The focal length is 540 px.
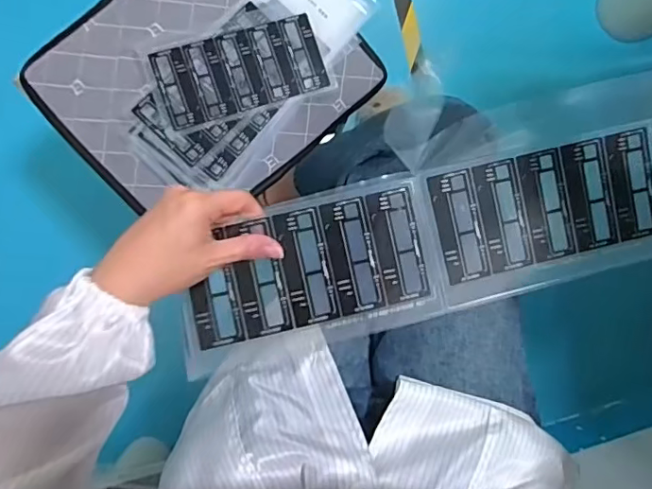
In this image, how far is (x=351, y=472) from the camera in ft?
1.41

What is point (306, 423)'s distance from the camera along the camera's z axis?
0.47 metres

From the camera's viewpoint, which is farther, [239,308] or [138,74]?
[138,74]

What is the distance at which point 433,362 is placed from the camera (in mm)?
491

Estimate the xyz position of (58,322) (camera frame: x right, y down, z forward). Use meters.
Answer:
(-0.172, 0.049, 0.372)

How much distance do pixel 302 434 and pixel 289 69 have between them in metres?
0.38

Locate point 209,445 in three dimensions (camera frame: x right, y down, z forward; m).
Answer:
(-0.097, 0.169, 0.480)

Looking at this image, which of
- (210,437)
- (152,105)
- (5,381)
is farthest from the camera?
(152,105)

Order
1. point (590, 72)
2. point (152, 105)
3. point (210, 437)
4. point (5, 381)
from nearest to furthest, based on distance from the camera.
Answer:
point (5, 381)
point (210, 437)
point (152, 105)
point (590, 72)

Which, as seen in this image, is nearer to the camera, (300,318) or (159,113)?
(300,318)

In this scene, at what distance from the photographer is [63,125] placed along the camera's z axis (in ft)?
2.02

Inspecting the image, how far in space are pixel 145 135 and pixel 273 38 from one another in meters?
0.18

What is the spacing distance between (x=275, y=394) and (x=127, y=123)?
1.099ft

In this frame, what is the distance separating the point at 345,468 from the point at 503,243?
0.21 meters

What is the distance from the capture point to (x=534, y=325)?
3.607 feet

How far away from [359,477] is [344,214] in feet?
0.67

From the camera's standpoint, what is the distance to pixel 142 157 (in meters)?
0.61

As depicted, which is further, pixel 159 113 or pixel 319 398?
pixel 159 113

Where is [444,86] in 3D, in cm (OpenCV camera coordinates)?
(22.7, -30.2, 99.9)

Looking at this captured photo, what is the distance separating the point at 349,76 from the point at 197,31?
17.7 centimetres

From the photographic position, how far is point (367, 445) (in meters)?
0.45

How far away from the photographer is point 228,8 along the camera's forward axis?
606mm

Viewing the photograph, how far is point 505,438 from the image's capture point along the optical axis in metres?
0.46
